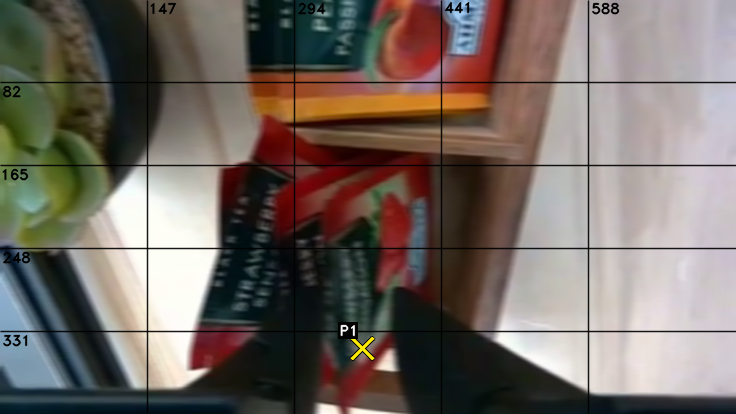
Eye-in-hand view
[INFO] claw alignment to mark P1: left: 0.0 cm / down: 1.1 cm
